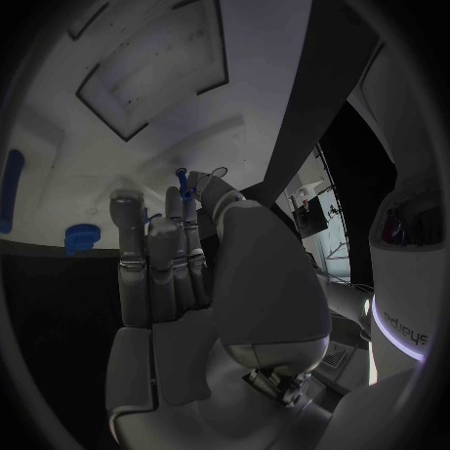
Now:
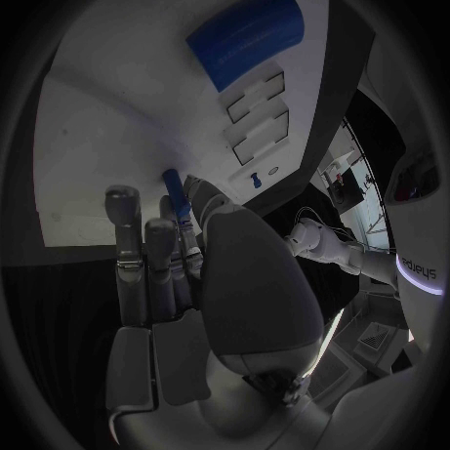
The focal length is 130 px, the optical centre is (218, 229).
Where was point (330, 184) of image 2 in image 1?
[295, 209]
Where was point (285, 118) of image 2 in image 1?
[214, 26]
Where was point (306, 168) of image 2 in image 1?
[273, 186]
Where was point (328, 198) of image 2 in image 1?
[292, 222]
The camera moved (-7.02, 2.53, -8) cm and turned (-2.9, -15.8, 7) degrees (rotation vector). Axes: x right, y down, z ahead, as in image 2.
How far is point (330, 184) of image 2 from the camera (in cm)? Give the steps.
In image 1: (295, 209)
Lens distortion: too large to triangulate
Depth ≈ 118.7 cm
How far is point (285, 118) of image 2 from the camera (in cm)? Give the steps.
In image 1: (214, 26)
Lens distortion: too large to triangulate
Depth ≈ 10.3 cm
